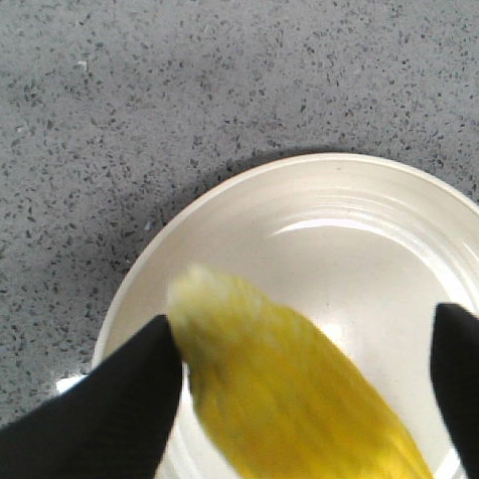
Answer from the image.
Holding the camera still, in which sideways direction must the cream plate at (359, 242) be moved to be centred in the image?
left
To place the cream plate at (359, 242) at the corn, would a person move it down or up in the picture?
down
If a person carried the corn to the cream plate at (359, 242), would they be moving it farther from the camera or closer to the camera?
farther
